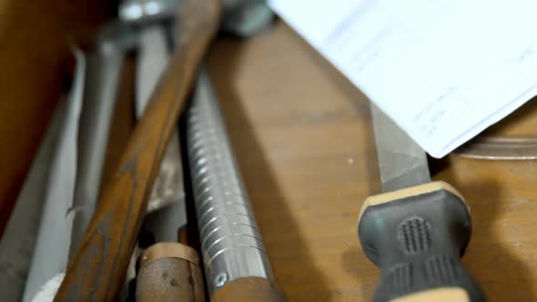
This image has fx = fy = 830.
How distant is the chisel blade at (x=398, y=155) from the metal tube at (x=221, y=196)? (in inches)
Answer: Around 3.7 inches
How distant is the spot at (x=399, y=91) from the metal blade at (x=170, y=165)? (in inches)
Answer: Around 5.3 inches
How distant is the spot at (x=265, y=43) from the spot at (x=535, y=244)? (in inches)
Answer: Around 9.7 inches
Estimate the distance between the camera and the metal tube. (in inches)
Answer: Around 16.9 inches
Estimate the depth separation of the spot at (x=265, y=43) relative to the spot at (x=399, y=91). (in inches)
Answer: Around 5.2 inches
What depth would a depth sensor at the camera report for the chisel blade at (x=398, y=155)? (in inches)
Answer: Around 16.7 inches
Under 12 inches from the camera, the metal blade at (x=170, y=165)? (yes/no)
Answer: No
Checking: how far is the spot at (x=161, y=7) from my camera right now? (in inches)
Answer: Around 22.6 inches
